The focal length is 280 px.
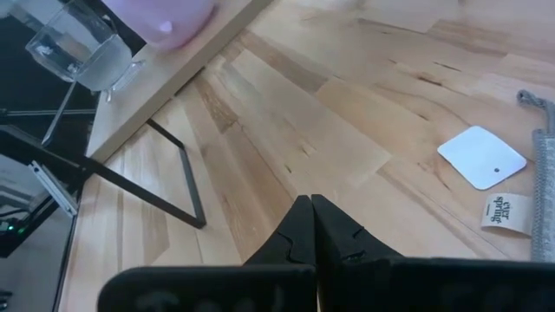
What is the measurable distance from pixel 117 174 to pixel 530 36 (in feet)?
1.275

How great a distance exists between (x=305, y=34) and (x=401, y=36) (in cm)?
17.8

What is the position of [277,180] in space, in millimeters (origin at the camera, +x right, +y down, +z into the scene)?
(0, 26, 315)

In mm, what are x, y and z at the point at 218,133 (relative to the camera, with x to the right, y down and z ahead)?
(-93, -37, 443)

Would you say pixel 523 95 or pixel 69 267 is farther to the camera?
pixel 69 267

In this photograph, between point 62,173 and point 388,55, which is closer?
point 388,55

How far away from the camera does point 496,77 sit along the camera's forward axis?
0.235m

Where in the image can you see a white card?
(481, 156)

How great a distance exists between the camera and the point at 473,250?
7.08 inches

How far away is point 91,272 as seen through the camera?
0.430m

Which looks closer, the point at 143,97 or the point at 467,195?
the point at 467,195

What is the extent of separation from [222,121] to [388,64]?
0.261 meters

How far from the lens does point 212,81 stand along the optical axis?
572 millimetres

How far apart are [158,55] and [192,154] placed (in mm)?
177

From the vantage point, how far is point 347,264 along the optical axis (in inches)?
2.40

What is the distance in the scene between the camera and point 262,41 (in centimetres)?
54.1

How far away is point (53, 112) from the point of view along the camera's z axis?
60.6 cm

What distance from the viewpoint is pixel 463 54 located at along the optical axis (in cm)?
26.7
